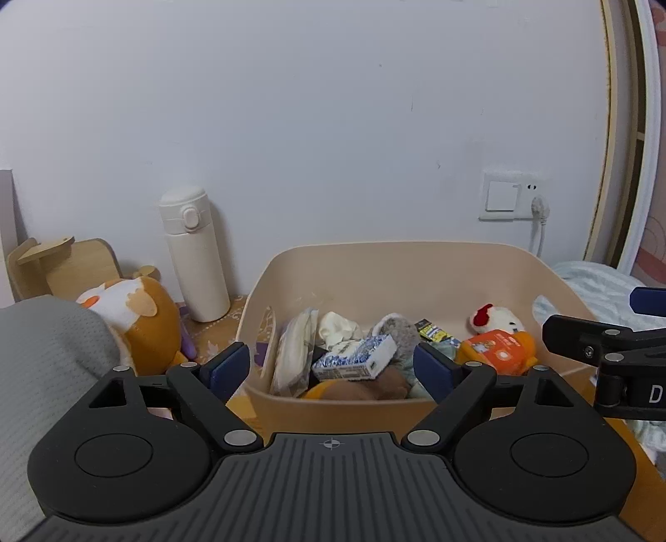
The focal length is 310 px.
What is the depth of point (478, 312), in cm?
34.6
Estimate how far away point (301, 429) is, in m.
0.180
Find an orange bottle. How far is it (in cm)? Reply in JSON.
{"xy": [498, 350], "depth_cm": 25.6}
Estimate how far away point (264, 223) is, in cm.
42.9
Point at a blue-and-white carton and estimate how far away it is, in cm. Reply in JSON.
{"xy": [354, 360], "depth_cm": 24.3}
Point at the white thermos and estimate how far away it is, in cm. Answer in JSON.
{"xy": [196, 254], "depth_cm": 36.1}
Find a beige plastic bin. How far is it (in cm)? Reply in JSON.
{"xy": [400, 267], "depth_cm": 34.6}
